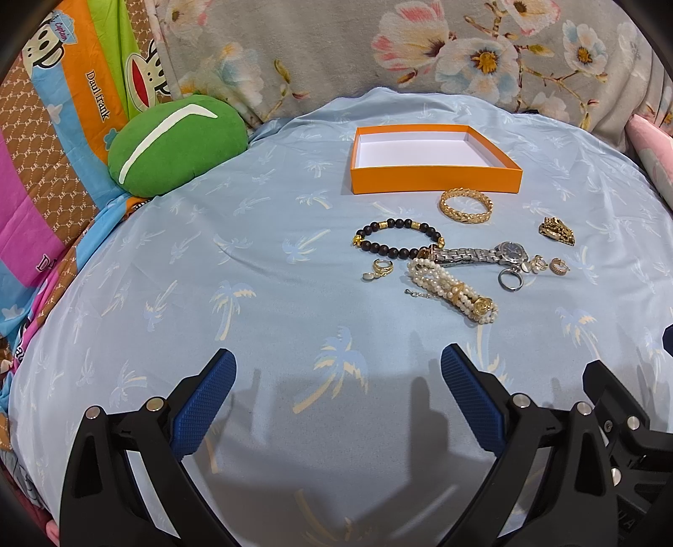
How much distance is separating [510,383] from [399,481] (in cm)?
7.9

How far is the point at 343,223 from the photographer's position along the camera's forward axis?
9.71 inches

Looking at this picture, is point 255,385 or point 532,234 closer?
point 255,385

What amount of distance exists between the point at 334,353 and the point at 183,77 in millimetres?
798

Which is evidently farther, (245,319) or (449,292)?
(245,319)

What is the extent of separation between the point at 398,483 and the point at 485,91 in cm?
70.9

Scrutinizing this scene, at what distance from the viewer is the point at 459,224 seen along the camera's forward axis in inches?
8.66

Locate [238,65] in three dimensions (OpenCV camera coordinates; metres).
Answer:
(-0.237, -0.505, 0.442)

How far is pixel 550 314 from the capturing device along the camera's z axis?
5.25 inches

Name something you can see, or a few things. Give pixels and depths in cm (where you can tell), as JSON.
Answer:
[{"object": "green cushion", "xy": [177, 145], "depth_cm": 43.6}, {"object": "empty orange box", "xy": [435, 183], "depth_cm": 26.5}, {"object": "pearl bracelet", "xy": [452, 290]}, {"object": "gold bangle", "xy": [466, 205]}, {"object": "dark bead bracelet", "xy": [397, 243]}, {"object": "silver watch", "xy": [479, 254], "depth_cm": 17.8}]

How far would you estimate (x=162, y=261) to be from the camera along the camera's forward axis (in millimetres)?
257

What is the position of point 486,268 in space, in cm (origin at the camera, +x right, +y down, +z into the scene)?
(11.5, -0.4, 17.6)

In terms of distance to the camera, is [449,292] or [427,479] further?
[449,292]

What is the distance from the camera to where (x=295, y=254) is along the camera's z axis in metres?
0.22

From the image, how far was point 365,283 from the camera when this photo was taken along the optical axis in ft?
0.60

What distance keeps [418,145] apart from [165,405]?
45.9 centimetres

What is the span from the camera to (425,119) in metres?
0.44

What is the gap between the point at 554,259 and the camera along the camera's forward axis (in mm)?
163
